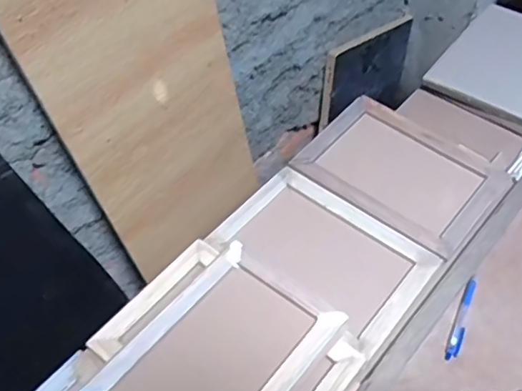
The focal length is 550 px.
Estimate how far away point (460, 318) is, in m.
0.76
